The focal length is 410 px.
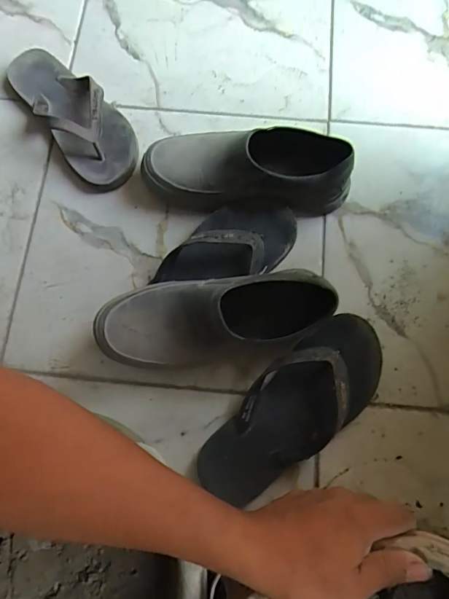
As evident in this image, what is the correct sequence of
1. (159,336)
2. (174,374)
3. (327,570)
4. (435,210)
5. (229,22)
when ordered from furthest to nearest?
(229,22) → (435,210) → (174,374) → (159,336) → (327,570)

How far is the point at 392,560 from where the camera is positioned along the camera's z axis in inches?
10.99

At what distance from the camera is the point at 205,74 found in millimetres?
598

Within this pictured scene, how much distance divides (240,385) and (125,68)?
547mm

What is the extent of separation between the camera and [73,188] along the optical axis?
22.74 inches

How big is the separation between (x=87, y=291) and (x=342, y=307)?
0.335 meters

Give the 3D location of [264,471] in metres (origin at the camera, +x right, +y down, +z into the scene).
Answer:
(0.045, 0.194, 0.465)

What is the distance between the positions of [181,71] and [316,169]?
0.295 metres

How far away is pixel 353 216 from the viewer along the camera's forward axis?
1.862 ft

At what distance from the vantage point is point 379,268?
54.7 cm

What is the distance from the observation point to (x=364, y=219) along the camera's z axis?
569 mm

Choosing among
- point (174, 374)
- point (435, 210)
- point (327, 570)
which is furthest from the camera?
point (435, 210)

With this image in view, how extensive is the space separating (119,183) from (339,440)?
0.438 m

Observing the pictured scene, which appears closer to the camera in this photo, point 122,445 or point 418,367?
point 122,445

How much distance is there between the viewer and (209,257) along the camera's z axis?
523mm

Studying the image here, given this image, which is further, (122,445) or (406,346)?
(406,346)

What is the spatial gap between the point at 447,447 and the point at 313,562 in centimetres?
31.4

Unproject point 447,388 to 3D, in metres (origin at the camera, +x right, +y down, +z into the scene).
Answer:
(0.275, 0.109, 0.509)

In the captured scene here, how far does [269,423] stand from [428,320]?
245 mm

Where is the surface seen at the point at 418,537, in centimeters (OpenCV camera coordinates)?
(13.8, 16.9, 29.4)

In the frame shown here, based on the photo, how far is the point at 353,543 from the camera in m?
0.269

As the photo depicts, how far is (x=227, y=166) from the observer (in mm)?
497

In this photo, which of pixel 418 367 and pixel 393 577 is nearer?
pixel 393 577
